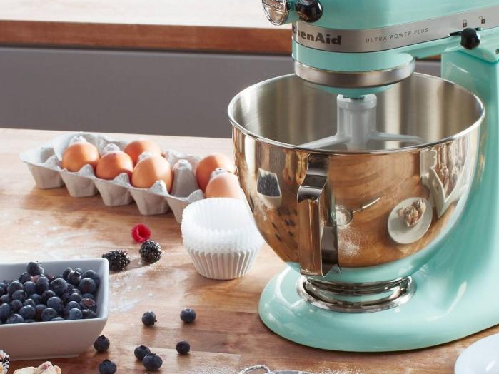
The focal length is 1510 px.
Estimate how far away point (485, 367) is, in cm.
125.3
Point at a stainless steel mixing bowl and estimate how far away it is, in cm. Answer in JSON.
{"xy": [359, 180], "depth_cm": 123.6}
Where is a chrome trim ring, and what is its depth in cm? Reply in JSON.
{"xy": [353, 76], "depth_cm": 124.8}
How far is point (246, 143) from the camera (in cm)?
127.5
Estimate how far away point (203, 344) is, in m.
1.297
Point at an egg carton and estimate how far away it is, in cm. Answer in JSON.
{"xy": [121, 183], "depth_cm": 153.8}
